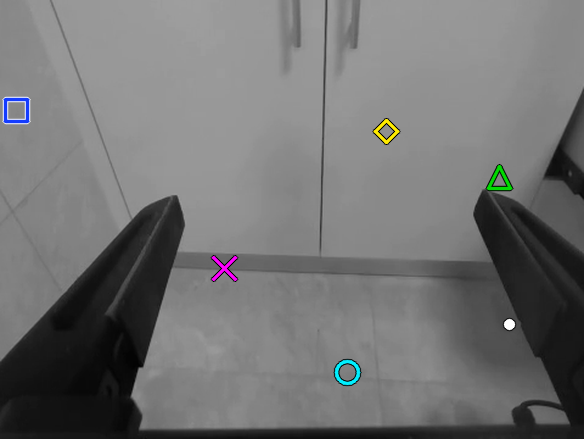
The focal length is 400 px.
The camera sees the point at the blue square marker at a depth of 548 mm.
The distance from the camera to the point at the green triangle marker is 707 mm.
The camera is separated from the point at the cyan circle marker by 769 mm.
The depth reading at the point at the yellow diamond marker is 662 mm.
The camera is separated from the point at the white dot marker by 846 mm.
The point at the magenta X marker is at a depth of 994 mm.
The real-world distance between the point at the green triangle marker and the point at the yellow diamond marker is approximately 237 mm.
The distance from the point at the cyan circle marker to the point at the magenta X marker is 403 mm.
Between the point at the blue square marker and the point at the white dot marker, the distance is 993 mm.
